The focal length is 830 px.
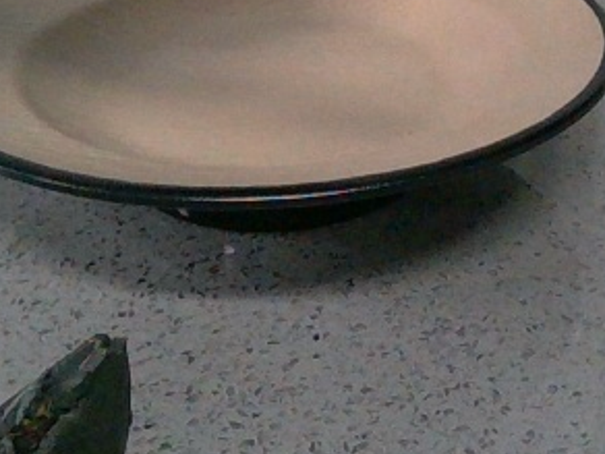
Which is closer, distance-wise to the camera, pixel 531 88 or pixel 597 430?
pixel 597 430

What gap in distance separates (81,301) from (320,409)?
76 mm

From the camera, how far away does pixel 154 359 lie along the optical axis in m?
0.208

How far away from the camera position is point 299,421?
188 millimetres

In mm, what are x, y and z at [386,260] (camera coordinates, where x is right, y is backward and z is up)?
(24, -237, -9)

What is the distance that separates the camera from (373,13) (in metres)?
0.328

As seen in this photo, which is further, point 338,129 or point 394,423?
point 338,129

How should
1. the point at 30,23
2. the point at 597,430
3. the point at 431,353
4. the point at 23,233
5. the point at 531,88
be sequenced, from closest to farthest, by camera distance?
the point at 597,430 < the point at 431,353 < the point at 531,88 < the point at 23,233 < the point at 30,23

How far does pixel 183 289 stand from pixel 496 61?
0.130m

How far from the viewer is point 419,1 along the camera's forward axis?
320 mm

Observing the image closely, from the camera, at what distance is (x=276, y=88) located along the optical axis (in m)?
0.303

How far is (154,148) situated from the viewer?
265 mm

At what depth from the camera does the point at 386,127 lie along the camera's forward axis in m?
0.274

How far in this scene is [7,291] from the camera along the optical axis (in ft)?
0.768

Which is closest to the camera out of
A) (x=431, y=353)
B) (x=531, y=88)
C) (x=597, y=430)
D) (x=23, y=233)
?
(x=597, y=430)

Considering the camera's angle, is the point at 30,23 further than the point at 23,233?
Yes

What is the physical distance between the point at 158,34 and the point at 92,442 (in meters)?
0.250

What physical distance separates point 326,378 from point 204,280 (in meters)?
0.052

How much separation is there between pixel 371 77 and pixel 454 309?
11.4 centimetres

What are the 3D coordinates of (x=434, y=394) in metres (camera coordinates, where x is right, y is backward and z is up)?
(0.031, -0.193, -0.039)

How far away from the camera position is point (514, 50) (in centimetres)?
27.2

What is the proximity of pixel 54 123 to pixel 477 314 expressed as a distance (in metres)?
0.133

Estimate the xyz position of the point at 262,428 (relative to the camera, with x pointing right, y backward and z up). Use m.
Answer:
(-0.009, -0.188, -0.044)
